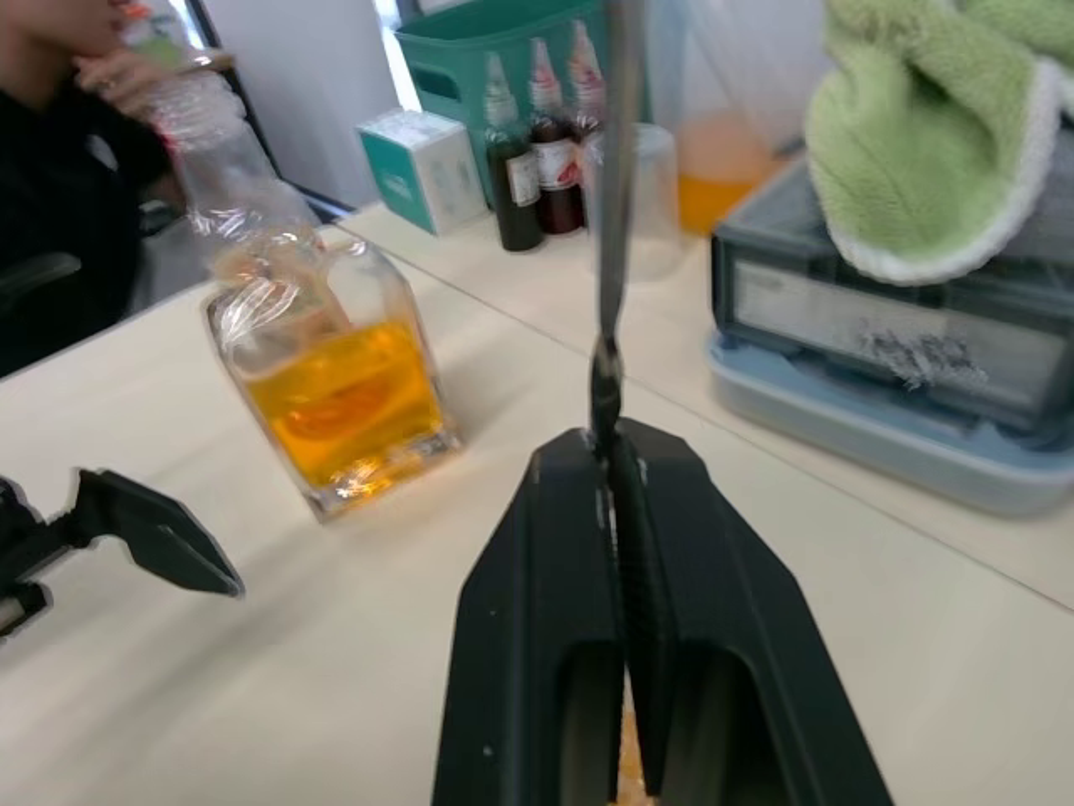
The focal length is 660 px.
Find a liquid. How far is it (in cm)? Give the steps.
Location: (356, 402)
Edge pixels: (287, 451), (426, 378)
Apparent size = sqrt((426 - 287)**2 + (451 - 378)**2) = 157 px
Real size ~ 7.5 cm
Distance from the camera = focal length * real size / apparent size = 660 * 7.5 / 157 = 31.5 cm
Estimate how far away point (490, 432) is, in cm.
38.3
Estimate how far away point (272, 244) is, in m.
0.30
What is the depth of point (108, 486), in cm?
21.5
